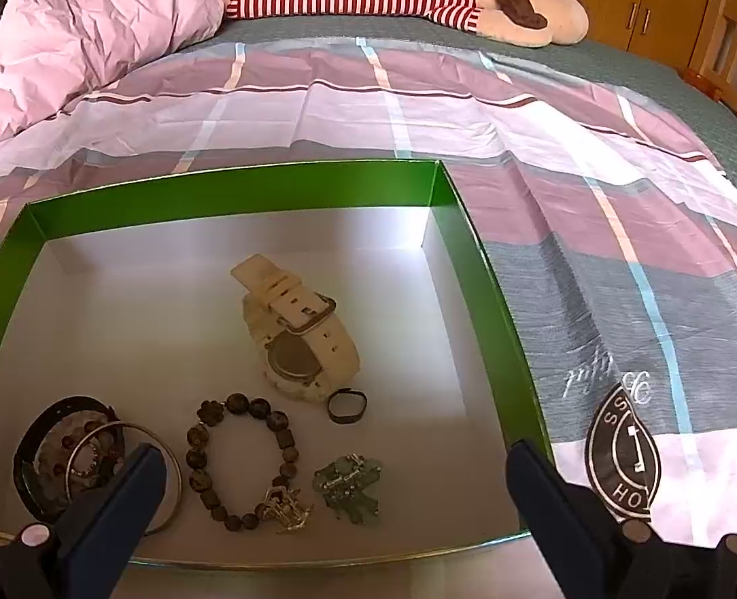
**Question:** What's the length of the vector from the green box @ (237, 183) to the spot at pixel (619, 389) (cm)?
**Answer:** 24.7 cm.

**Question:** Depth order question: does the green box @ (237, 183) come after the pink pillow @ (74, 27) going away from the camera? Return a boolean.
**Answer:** False

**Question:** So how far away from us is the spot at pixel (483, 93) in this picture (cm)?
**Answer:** 48.1 cm.

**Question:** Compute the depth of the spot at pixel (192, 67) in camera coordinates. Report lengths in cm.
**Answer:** 51.4 cm.

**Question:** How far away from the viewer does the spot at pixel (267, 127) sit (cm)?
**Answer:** 39.5 cm.

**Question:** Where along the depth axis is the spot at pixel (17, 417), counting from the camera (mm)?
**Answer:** 177 mm.

